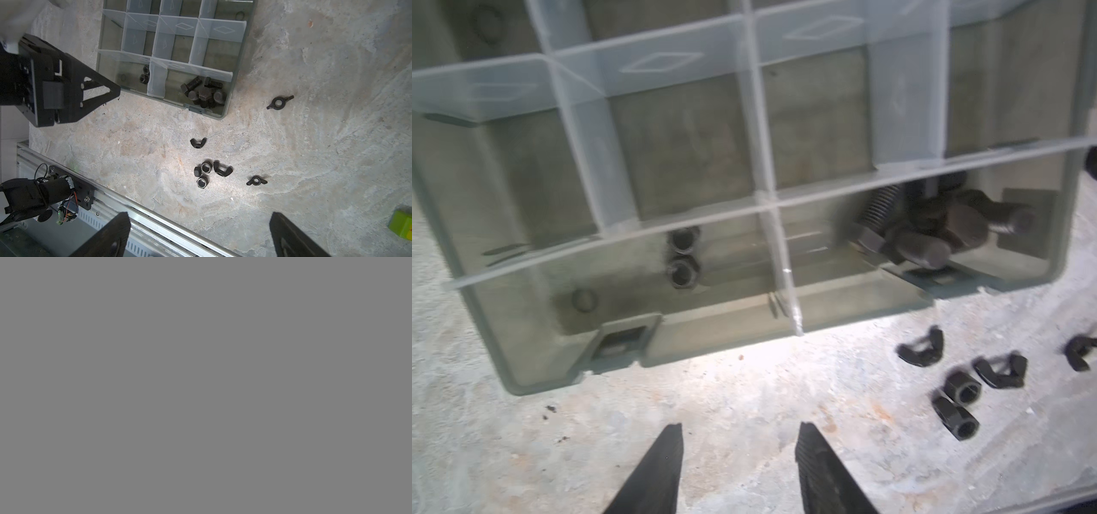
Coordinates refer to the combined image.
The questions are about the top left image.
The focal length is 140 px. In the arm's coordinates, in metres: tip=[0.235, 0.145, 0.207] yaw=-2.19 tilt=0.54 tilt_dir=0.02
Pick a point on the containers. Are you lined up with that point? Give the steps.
Containers: pixel (178, 41)
Where the gripper would land: (235, 158)
Offset right in the picture ≈ -0.121 m
Offset up in the picture ≈ 0.227 m
Picture right, in the arm's axes = (cos(yaw), sin(yaw)) = (cos(-2.19), sin(-2.19)) = (-0.580, -0.814)
Picture up, in the arm's axes = (-sin(yaw), cos(yaw)) = (0.814, -0.580)
Move = offset right · picture right + offset up · picture up = -0.121 · (-0.580, -0.814) + 0.227 · (0.814, -0.580) = (0.255, -0.033) m
New position = tip + move = (0.235, 0.145) + (0.255, -0.033) = (0.490, 0.112) m
Length of the move = √(0.255² + (-0.033)²) = 0.257 m
Lined up (within 0.02 m)? 0.257 ≥ 0.02, so no
